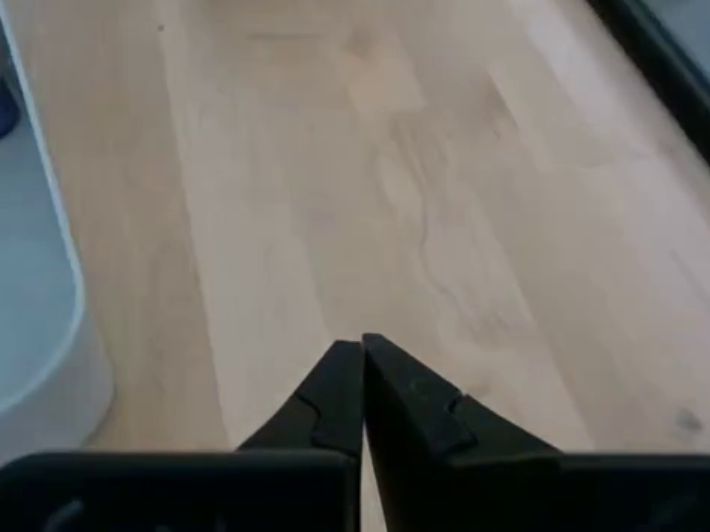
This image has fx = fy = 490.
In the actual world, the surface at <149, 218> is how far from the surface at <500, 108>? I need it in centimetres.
20 centimeters.
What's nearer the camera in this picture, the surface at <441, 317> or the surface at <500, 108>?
The surface at <441, 317>.
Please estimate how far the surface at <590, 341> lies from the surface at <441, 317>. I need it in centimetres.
7 centimeters.
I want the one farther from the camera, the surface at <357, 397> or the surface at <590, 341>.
The surface at <590, 341>.
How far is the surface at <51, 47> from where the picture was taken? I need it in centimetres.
23 centimeters.
